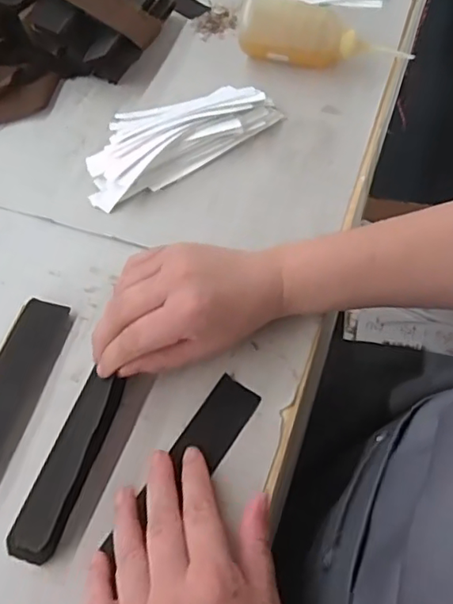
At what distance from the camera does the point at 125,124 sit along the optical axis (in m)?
0.529

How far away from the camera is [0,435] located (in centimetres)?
40.7

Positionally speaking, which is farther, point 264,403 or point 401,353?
point 401,353

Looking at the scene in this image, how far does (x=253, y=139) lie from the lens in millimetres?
520

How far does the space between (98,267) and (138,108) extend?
0.182m

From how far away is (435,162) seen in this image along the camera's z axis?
2052 mm

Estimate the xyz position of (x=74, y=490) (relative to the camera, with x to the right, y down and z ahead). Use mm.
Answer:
(-89, 108, 365)

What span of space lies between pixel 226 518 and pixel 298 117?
36.2 cm

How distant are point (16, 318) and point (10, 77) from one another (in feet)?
0.890

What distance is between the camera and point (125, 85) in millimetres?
572

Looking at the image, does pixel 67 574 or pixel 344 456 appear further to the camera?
pixel 344 456

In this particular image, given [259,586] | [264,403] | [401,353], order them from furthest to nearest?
[401,353], [264,403], [259,586]

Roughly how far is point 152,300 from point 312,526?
198 mm

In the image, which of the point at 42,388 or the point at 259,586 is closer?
the point at 259,586

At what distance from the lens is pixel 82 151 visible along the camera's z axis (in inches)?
20.81

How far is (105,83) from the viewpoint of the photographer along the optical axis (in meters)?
0.576

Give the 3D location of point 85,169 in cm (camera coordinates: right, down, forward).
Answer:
(-12.6, -12.4, 51.3)

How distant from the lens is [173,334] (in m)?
0.368

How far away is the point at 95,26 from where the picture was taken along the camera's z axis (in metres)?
0.561

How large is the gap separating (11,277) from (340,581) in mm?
318

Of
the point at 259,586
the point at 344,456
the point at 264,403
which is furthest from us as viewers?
the point at 344,456

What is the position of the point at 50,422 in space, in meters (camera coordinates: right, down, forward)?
(-0.116, 0.076, 0.405)

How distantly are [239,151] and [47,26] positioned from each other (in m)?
0.235
